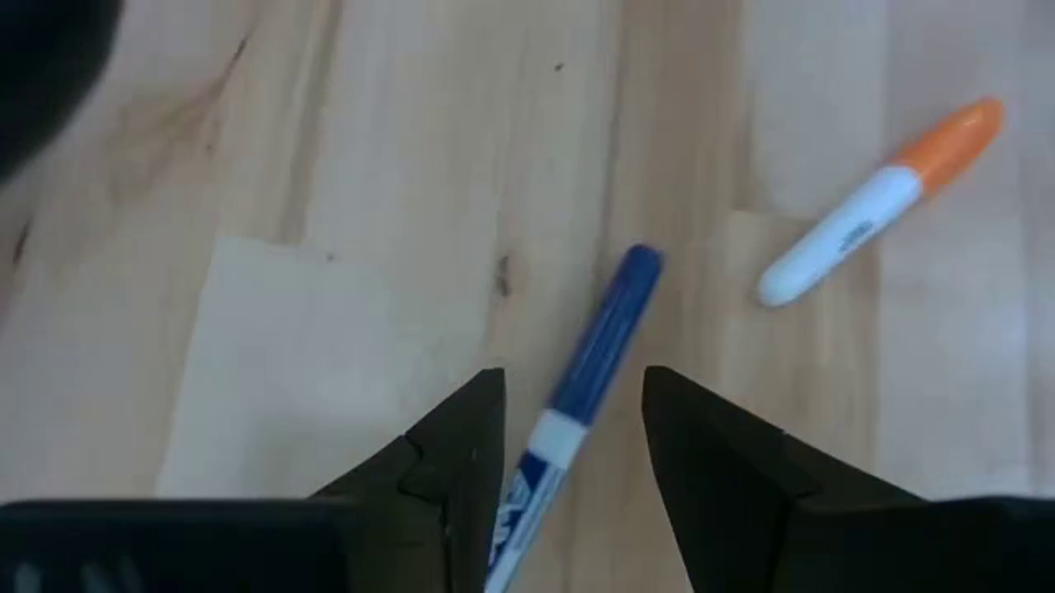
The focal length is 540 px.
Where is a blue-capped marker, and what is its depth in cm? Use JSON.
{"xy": [597, 343], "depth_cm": 12.5}
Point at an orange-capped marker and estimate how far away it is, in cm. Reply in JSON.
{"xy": [872, 201], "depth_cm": 13.5}
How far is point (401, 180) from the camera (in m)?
0.135
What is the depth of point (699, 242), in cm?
13.9
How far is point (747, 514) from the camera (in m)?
0.067
